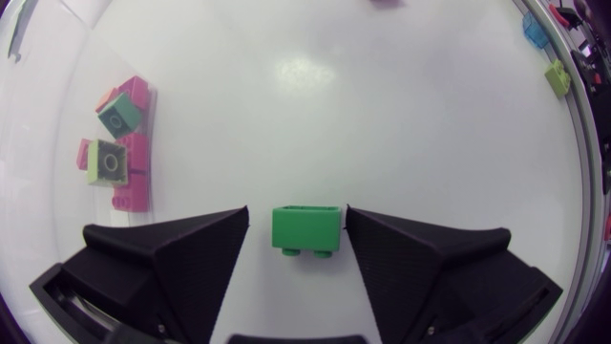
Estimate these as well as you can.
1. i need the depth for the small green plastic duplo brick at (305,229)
around 9.4 centimetres
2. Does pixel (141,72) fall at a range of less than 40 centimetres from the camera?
yes
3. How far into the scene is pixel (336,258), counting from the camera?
around 11.8 centimetres
